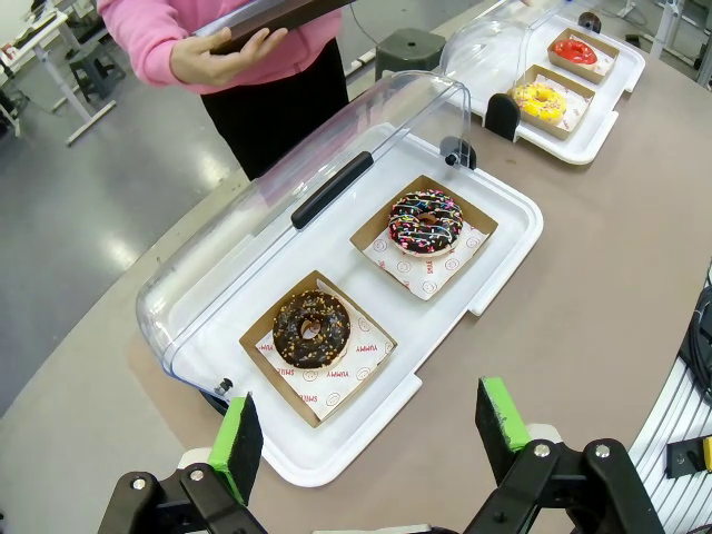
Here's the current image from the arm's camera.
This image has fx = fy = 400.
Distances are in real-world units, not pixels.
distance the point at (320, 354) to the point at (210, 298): 16.4 centimeters.
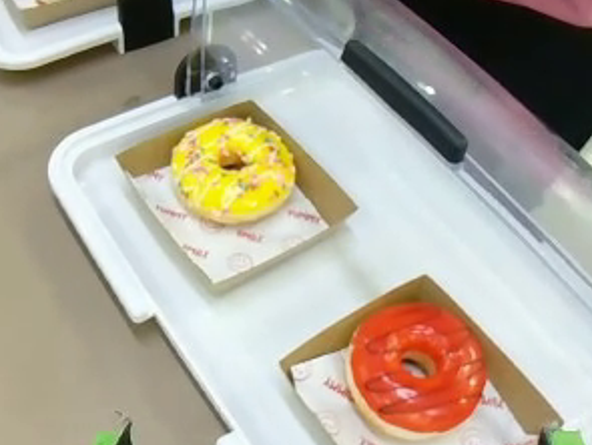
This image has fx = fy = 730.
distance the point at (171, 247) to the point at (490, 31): 53.1 centimeters.
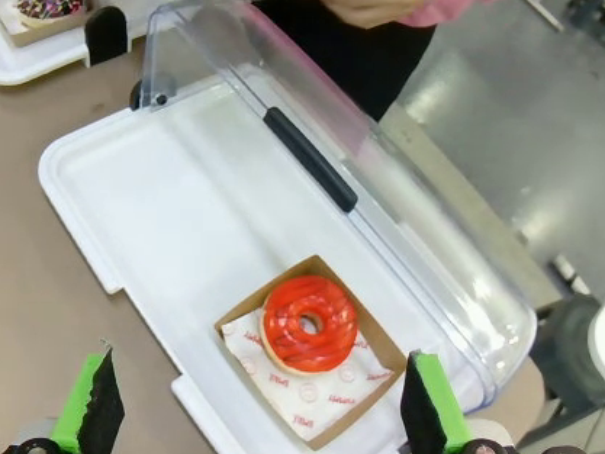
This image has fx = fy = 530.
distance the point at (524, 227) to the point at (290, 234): 168.7 centimeters.
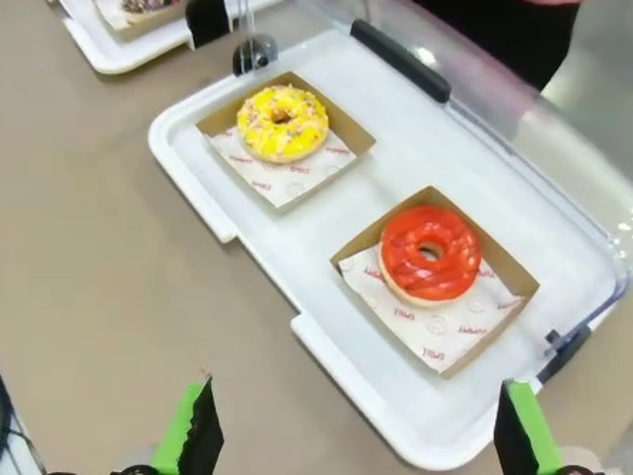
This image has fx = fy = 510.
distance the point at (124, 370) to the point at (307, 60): 41.1 centimeters.
